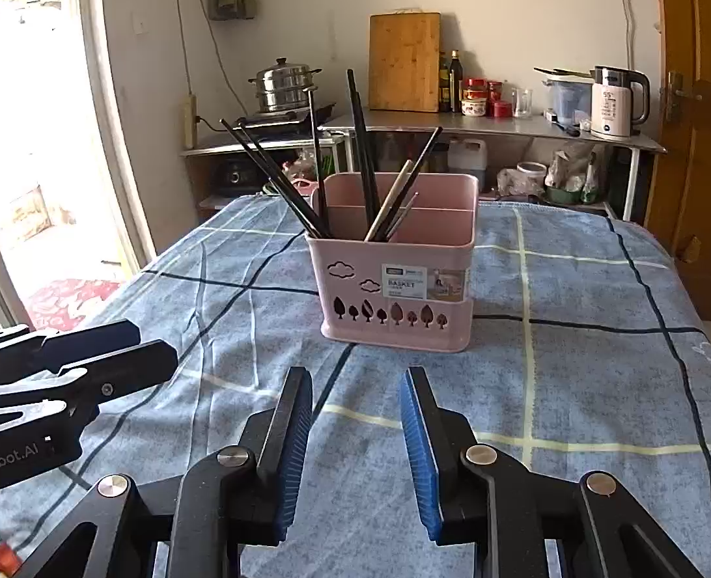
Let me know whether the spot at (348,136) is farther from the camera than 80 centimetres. yes
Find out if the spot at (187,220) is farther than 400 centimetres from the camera no
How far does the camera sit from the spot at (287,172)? roughly 154 centimetres
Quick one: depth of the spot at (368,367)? roughly 36 centimetres
